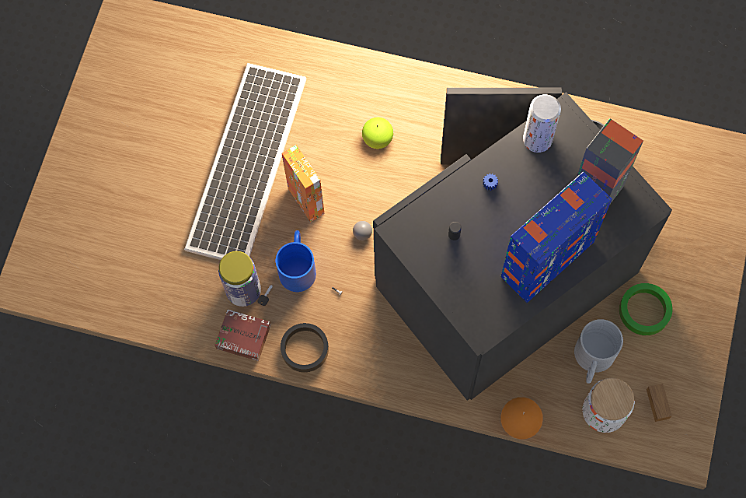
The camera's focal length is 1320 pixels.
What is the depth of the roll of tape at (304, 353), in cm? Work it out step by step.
Real span ~ 9.9 cm
Endpoints: (304, 323), (304, 372)
Span in the image = 372 - 323 = 49 px
Distance = focal length * real span / span in the image = 1320 * 9.9 / 49 = 266.7 cm
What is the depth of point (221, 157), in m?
2.728
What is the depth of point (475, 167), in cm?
237.9
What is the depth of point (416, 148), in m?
2.749
